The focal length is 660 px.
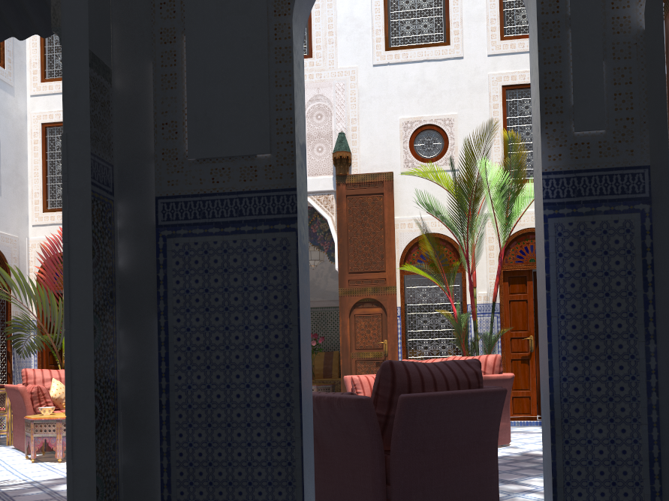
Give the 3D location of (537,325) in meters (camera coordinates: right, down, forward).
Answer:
(2.00, 0.74, 6.41)

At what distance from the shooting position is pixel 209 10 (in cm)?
212

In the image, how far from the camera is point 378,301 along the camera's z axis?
6489 millimetres

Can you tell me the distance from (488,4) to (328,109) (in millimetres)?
1851

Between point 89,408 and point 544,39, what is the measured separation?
1608 millimetres

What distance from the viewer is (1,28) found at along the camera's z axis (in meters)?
3.05

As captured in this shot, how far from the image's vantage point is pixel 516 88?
666 centimetres

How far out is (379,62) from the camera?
692 centimetres

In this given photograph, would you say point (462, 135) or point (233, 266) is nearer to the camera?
point (233, 266)

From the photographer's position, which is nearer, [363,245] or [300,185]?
[300,185]

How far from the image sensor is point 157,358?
78.5 inches

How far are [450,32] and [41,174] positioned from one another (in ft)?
14.8

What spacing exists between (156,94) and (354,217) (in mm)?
4601

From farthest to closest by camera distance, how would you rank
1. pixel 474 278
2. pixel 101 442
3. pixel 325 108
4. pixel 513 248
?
1. pixel 325 108
2. pixel 513 248
3. pixel 474 278
4. pixel 101 442

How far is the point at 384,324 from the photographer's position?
6437mm

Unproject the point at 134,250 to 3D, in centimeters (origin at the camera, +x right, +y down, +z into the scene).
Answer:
(-61, 0, 206)

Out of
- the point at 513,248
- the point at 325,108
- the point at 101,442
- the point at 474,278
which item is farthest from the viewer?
the point at 325,108

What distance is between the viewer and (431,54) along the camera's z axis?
270 inches

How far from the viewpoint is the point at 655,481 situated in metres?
1.70

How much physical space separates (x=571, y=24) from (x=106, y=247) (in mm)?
1481

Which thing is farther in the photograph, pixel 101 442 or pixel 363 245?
pixel 363 245

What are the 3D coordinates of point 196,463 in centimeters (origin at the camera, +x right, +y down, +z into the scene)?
(-41, 63, 191)

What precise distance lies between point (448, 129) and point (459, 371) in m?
4.39
